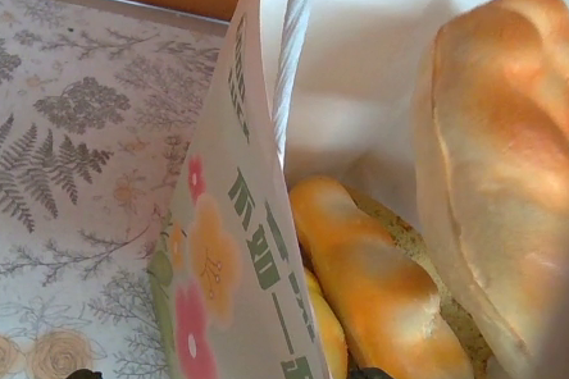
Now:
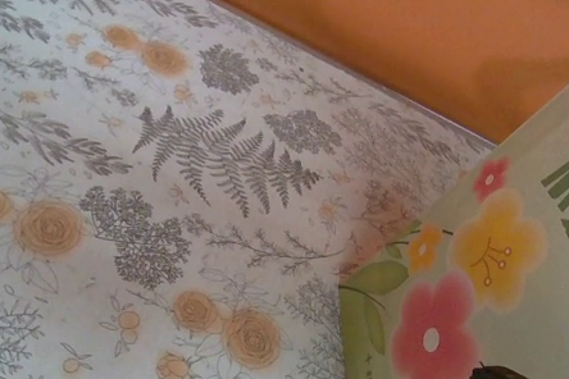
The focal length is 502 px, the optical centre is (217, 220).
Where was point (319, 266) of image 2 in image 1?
[123, 256]
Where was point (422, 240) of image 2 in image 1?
[174, 236]
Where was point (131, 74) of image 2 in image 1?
out of view
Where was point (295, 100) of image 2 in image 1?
[68, 71]
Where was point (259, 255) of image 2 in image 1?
[54, 268]
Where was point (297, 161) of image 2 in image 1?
[82, 145]
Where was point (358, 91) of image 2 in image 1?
[142, 34]
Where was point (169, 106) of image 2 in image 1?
out of view
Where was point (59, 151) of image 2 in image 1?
out of view
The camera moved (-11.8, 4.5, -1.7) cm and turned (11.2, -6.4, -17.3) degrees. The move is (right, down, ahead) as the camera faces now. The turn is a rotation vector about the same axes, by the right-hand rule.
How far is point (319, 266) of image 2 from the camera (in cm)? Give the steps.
Match in image 1: (123, 256)
Lens distortion: small
With the camera's turn undone = (123, 256) rotated by (-11.2, 6.4, 17.3) degrees = (156, 332)
Shift in x = 156 - 319 = -163 px
Pixels from centre = 156 - 217 = -61 px
Depth = (focal length * move right - pixels from centre * move ahead) / shift = (502 * (-11.8) - (-61) * (-1.7)) / (-163) = (-5923.6 - 103.7) / (-163) = -6027.3 / (-163) = 37.0 cm
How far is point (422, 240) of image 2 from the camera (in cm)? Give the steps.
Match in image 1: (174, 236)
Lens distortion: small
With the camera's turn undone = (174, 236) rotated by (-11.2, 6.4, 17.3) degrees = (211, 329)
Shift in x = 211 - 422 = -211 px
Pixels from centre = 211 - 217 = -6 px
Depth = (focal length * move right - pixels from centre * move ahead) / shift = (502 * (-11.8) - (-6) * (-1.7)) / (-211) = (-5923.6 - 10.2) / (-211) = -5933.8 / (-211) = 28.1 cm
